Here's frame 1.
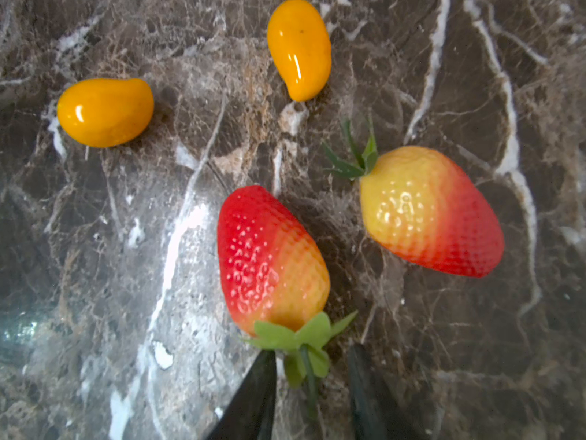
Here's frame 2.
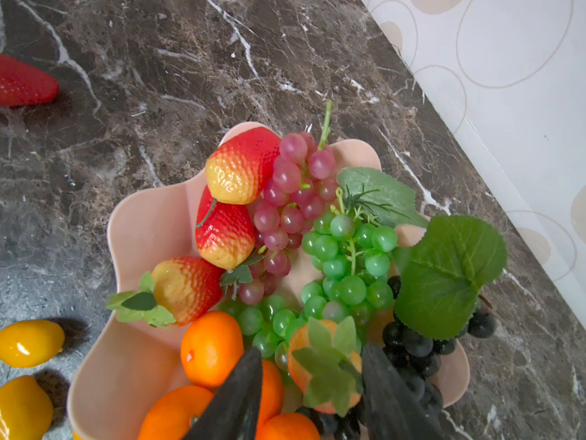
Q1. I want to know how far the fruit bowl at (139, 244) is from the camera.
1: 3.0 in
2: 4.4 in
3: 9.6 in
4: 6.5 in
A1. 4

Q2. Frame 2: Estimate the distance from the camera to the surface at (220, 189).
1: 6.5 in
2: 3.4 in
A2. 1

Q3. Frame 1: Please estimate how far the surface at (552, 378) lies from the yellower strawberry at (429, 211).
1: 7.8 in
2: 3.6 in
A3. 2

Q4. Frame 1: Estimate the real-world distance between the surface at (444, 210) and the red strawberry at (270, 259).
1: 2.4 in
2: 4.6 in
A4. 1

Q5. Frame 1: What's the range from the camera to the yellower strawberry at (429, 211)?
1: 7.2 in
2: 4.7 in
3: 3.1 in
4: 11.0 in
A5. 3

